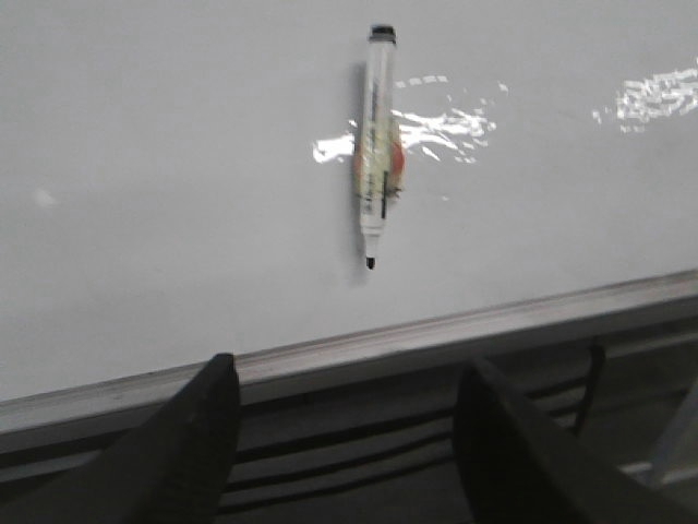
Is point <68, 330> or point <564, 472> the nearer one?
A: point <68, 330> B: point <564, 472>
B
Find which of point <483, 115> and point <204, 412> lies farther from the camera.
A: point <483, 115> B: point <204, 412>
A
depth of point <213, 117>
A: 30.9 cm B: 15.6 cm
A
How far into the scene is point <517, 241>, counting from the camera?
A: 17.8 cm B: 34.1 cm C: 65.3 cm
B
